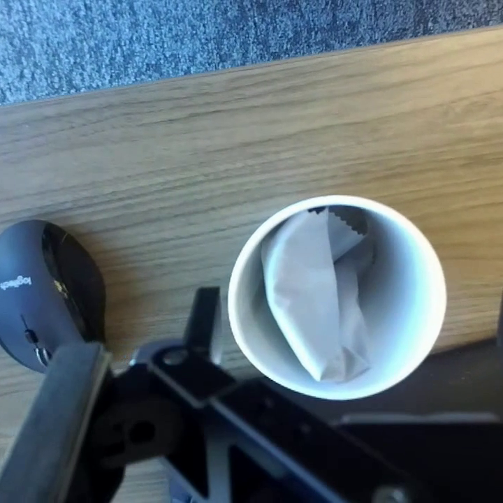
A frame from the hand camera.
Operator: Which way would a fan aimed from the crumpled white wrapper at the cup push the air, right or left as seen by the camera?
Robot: right
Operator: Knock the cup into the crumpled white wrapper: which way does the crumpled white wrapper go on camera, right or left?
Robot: left
